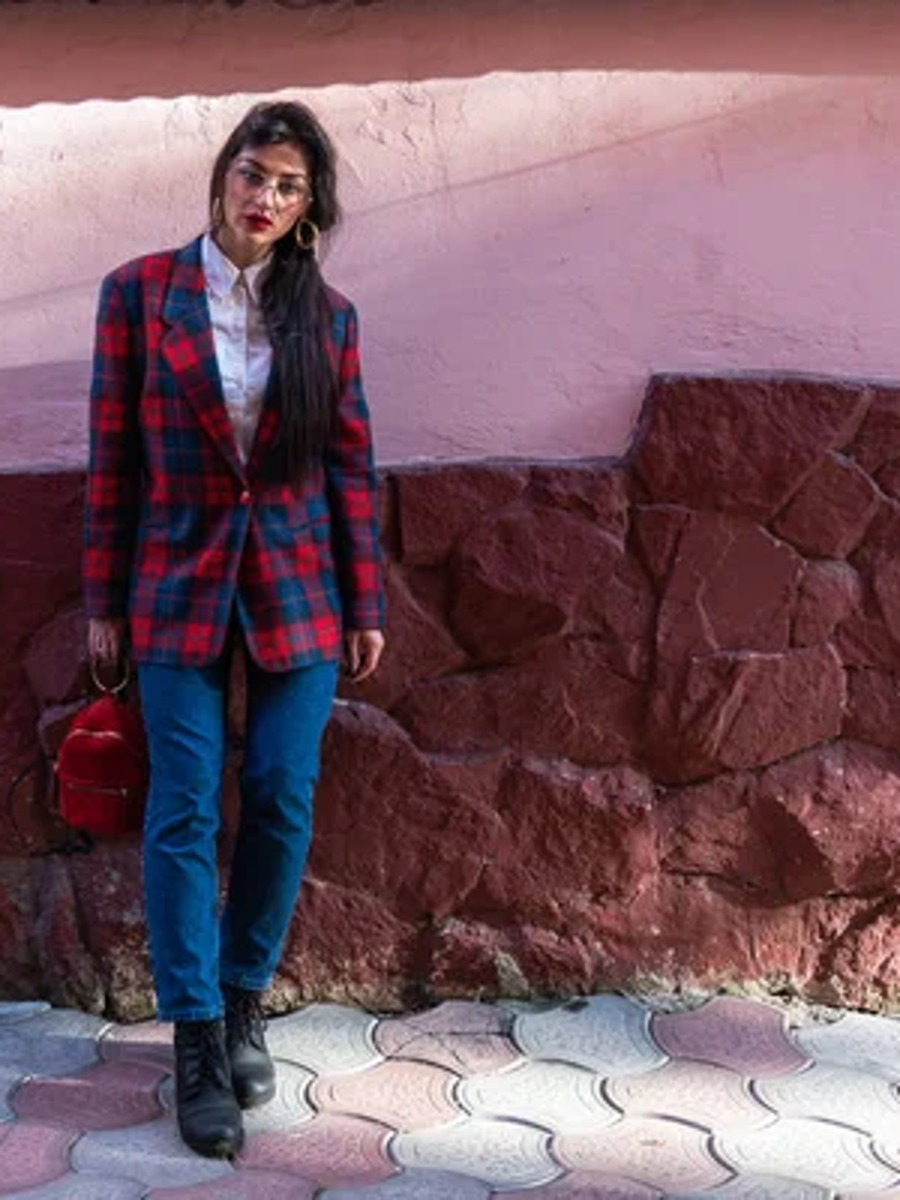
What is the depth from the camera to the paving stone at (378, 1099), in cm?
313.6
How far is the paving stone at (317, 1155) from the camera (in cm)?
294.3
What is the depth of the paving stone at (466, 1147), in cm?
295.1
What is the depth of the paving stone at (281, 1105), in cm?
310.0
